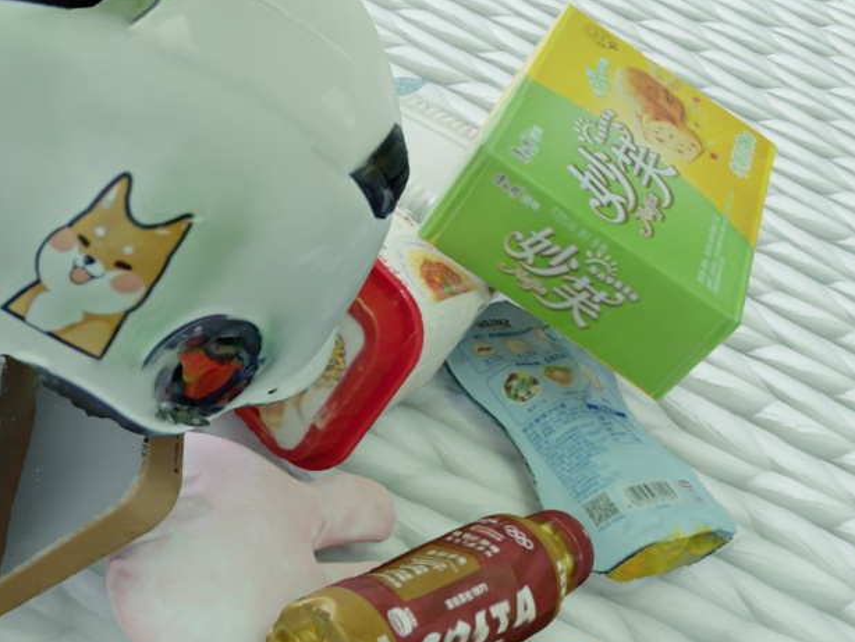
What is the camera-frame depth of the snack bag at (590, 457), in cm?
70.8
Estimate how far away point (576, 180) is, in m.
0.678
